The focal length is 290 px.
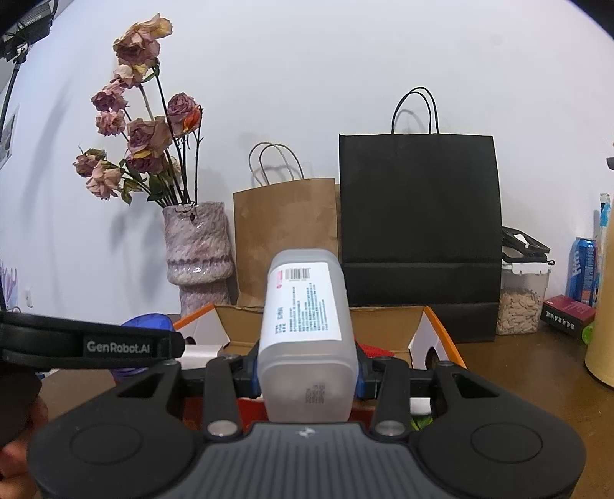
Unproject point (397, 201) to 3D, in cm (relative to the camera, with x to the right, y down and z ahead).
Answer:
(13.0, -11.0, 39.0)

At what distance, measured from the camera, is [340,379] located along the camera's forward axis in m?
0.094

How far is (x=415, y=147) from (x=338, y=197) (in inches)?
6.21

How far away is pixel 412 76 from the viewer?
426 mm

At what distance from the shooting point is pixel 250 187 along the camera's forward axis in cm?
54.9

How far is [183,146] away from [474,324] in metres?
0.546

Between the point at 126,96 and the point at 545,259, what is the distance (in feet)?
3.467

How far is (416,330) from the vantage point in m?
0.374

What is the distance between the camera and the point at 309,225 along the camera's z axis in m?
0.470

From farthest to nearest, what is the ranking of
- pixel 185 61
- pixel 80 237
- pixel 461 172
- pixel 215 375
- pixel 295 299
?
pixel 80 237 > pixel 185 61 > pixel 461 172 > pixel 295 299 > pixel 215 375

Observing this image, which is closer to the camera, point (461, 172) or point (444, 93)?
point (461, 172)

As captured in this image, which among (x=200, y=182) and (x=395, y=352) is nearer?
(x=395, y=352)

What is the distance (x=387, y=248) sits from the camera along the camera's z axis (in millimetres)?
404

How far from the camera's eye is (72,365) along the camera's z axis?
7.9cm

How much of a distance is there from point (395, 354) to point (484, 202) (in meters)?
0.258

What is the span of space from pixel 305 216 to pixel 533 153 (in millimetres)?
486

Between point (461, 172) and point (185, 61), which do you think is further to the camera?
point (185, 61)

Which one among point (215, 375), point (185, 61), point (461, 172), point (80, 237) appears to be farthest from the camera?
point (80, 237)

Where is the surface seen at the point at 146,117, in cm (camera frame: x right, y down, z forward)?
(-42.1, -41.6, 56.9)

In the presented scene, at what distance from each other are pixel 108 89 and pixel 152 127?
0.127 metres

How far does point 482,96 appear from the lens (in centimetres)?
39.9

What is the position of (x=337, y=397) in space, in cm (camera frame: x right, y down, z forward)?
(1.1, 4.4, 9.8)

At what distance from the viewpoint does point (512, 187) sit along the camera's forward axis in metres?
0.427
